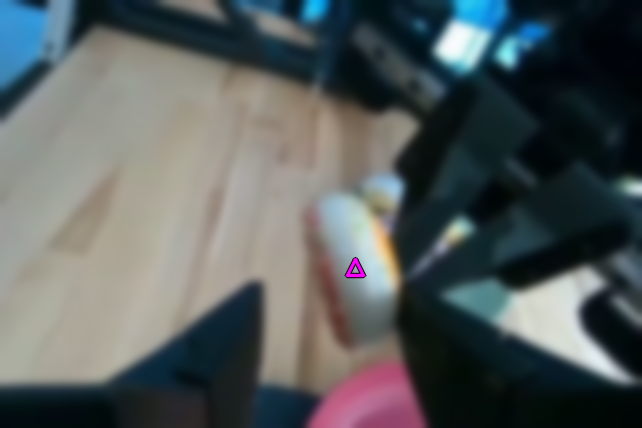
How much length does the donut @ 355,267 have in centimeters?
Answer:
4.2
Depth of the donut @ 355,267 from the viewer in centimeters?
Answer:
10.2
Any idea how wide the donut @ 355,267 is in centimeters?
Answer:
2.1
